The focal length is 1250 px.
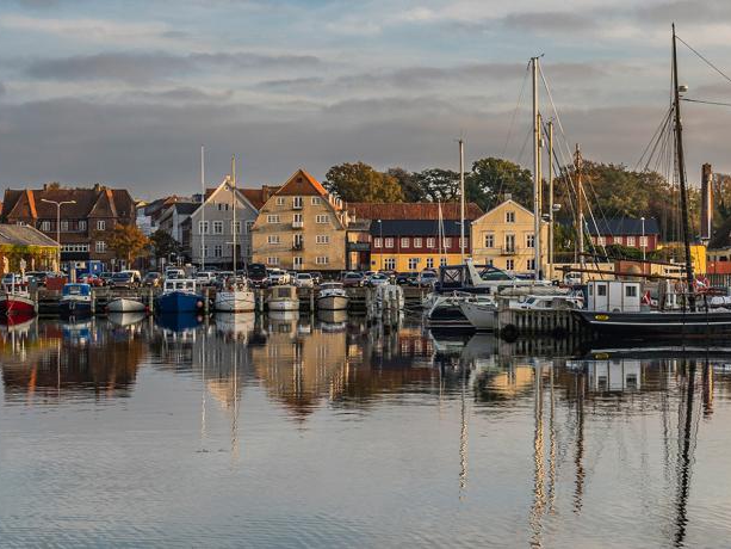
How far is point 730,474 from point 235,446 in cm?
1124

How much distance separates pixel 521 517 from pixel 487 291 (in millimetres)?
53415

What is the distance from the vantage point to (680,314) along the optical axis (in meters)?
58.6

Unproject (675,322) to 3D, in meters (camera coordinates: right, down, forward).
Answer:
(14.66, 2.28, 58.61)

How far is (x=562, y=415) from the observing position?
1340 inches

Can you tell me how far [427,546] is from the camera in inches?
796

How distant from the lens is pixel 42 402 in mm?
38218

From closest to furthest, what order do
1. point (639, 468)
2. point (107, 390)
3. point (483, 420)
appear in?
point (639, 468), point (483, 420), point (107, 390)

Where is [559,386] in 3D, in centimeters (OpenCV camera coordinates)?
(644, 370, 4123)

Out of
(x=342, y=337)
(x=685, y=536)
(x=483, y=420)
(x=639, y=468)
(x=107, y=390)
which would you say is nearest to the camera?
(x=685, y=536)

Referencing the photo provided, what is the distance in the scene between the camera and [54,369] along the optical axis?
162ft

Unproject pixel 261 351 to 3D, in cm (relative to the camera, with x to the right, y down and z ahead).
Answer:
(-482, 358, 5830)

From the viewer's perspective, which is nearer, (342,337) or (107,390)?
(107,390)

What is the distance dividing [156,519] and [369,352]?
34887 millimetres

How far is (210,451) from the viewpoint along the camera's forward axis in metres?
28.8

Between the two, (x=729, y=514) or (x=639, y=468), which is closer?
(x=729, y=514)

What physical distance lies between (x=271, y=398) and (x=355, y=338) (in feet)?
93.4

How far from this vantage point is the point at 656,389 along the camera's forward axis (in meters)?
40.3

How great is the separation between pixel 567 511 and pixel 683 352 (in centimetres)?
3328

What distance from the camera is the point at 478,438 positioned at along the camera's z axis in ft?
99.5

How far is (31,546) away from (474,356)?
115 ft

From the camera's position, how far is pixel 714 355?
53.0 meters

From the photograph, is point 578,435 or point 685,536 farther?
point 578,435
